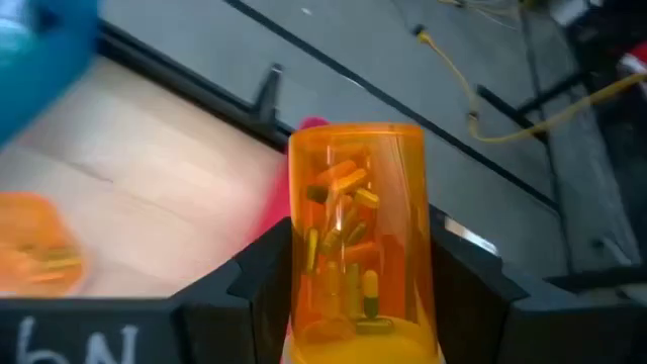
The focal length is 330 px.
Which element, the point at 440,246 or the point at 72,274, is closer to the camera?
the point at 440,246

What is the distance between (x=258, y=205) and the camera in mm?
292

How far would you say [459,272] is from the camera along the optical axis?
0.239 feet

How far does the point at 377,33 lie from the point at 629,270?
1955mm

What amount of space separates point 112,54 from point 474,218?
1.89 m

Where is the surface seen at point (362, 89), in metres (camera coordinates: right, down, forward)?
(0.226, -0.523, 1.853)

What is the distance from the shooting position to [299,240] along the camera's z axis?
86 millimetres

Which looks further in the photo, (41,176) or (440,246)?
(41,176)

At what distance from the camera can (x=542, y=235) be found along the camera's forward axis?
210.5cm

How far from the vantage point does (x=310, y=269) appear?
0.08m

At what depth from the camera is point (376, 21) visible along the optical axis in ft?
7.36

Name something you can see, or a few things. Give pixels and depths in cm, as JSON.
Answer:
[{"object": "orange pill bottle", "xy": [356, 233], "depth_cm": 8.0}]

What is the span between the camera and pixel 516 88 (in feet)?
9.48

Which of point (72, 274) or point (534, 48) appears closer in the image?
point (72, 274)

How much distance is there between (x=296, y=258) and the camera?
87 mm

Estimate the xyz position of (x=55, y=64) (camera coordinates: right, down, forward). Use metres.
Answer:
(-0.184, -0.081, 0.223)

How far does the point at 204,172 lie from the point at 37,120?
0.401 feet

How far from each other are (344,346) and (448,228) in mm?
342
